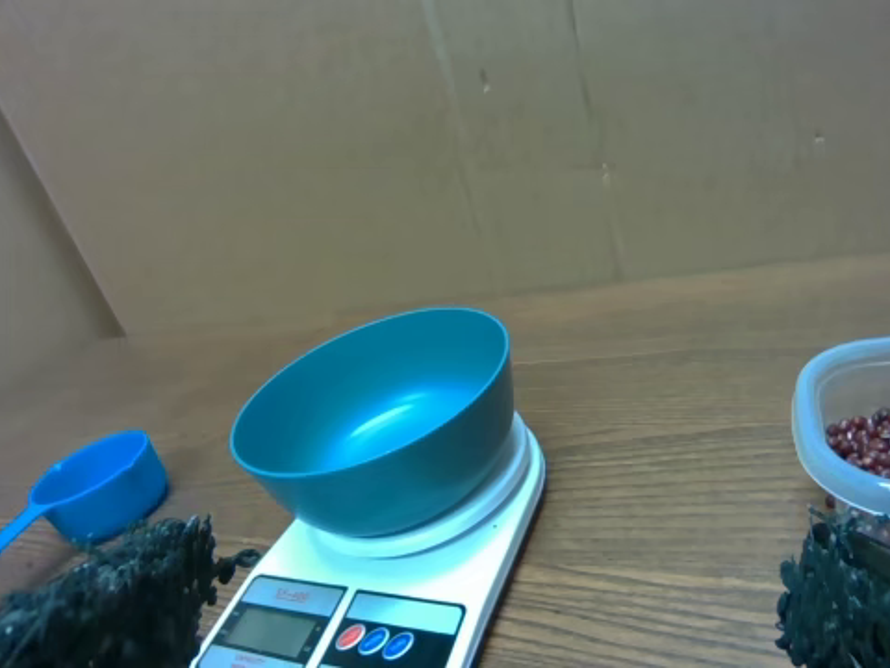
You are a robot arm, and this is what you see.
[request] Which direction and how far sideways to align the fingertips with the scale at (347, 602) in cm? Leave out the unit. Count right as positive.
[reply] -8.6
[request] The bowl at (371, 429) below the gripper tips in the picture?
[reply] no
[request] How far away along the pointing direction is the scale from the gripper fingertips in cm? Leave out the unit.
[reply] 15.5
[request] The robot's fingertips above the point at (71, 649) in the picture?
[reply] yes
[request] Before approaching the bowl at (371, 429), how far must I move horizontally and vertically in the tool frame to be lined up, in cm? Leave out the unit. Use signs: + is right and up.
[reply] [-9.7, -16.5]
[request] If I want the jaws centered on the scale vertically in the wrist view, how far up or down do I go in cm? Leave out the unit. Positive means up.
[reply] -18.9
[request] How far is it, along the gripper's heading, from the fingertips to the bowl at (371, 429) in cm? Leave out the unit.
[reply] 28.0
